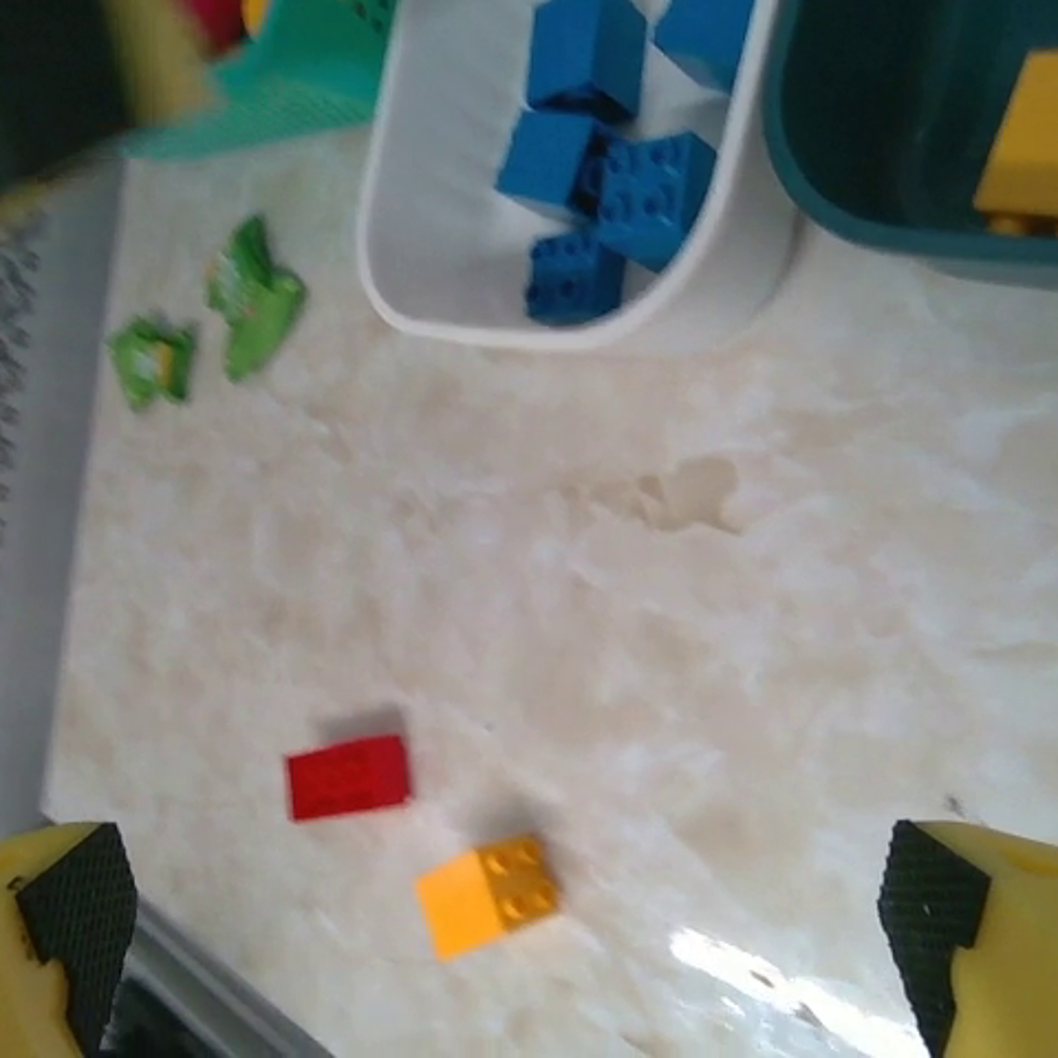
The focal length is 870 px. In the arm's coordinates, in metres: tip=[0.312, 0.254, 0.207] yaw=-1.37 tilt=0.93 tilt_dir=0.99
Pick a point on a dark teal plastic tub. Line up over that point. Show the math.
Dark teal plastic tub: at (889, 89)
Going straight down, the gripper lands at: (998, 744)
Gap right in the image ≈ -0.008 m
Gap up in the image ≈ 0.188 m
Image right, in the arm's axes = (cos(yaw), sin(yaw)) = (cos(-1.37), sin(-1.37)) = (0.199, -0.980)
Image up, in the arm's axes = (-sin(yaw), cos(yaw)) = (0.980, 0.199)
Move = gap right × image right + gap up × image up = -0.008 × (0.199, -0.980) + 0.188 × (0.980, 0.199) = (0.183, 0.045) m
New position = tip + move = (0.312, 0.254) + (0.183, 0.045) = (0.495, 0.299) m
Distance to move = √(0.183² + 0.045²) = 0.188 m
Already lined up (within 0.02 m)? 0.188 ≥ 0.02, so no
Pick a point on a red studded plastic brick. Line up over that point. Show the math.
Red studded plastic brick: at (351, 776)
Going straight down, the gripper lands at: (998, 744)
Gap right in the image ≈ -0.252 m
Gap up in the image ≈ -0.025 m
Image right, in the arm's axes = (cos(yaw), sin(yaw)) = (cos(-1.37), sin(-1.37)) = (0.199, -0.980)
Image up, in the arm's axes = (-sin(yaw), cos(yaw)) = (0.980, 0.199)
Move = gap right × image right + gap up × image up = -0.252 × (0.199, -0.980) + (-0.025) × (0.980, 0.199) = (-0.075, 0.242) m
New position = tip + move = (0.312, 0.254) + (-0.075, 0.242) = (0.237, 0.496) m
Distance to move = √((-0.075)² + 0.242²) = 0.253 m
Already lined up (within 0.02 m)? 0.253 ≥ 0.02, so no
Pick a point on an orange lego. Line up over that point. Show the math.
Orange lego: at (492, 891)
Going straight down, the gripper lands at: (998, 744)
Gap right in the image ≈ -0.160 m
Gap up in the image ≈ -0.057 m
Image right, in the arm's axes = (cos(yaw), sin(yaw)) = (cos(-1.37), sin(-1.37)) = (0.199, -0.980)
Image up, in the arm's axes = (-sin(yaw), cos(yaw)) = (0.980, 0.199)
Move = gap right × image right + gap up × image up = -0.160 × (0.199, -0.980) + (-0.057) × (0.980, 0.199) = (-0.088, 0.145) m
New position = tip + move = (0.312, 0.254) + (-0.088, 0.145) = (0.224, 0.399) m
Distance to move = √((-0.088)² + 0.145²) = 0.170 m
Already lined up (within 0.02 m)? 0.170 ≥ 0.02, so no
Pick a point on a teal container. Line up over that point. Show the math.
Teal container: at (307, 76)
Going straight down, the gripper lands at: (998, 744)
Gap right in the image ≈ -0.214 m
Gap up in the image ≈ 0.265 m
Image right, in the arm's axes = (cos(yaw), sin(yaw)) = (cos(-1.37), sin(-1.37)) = (0.199, -0.980)
Image up, in the arm's axes = (-sin(yaw), cos(yaw)) = (0.980, 0.199)
Move = gap right × image right + gap up × image up = -0.214 × (0.199, -0.980) + 0.265 × (0.980, 0.199) = (0.217, 0.262) m
New position = tip + move = (0.312, 0.254) + (0.217, 0.262) = (0.529, 0.516) m
Distance to move = √(0.217² + 0.262²) = 0.340 m
Already lined up (within 0.02 m)? 0.340 ≥ 0.02, so no
